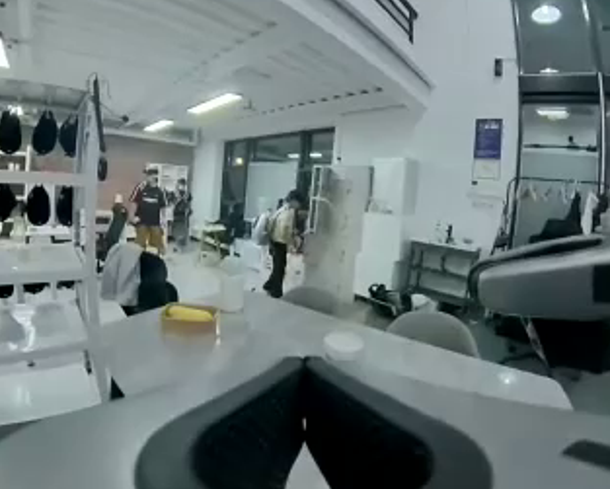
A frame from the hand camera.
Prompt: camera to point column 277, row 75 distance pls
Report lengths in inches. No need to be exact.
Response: The camera is 131 inches from point column 277, row 75.

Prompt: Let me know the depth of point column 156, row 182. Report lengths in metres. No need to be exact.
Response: It's about 4.54 metres away.

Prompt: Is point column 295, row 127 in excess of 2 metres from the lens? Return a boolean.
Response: True

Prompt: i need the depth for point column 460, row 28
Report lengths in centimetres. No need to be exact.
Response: 277 centimetres.

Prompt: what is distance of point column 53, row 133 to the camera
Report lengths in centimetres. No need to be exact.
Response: Looks like 133 centimetres.

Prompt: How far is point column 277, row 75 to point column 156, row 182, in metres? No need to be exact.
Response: Roughly 2.72 metres in a straight line.

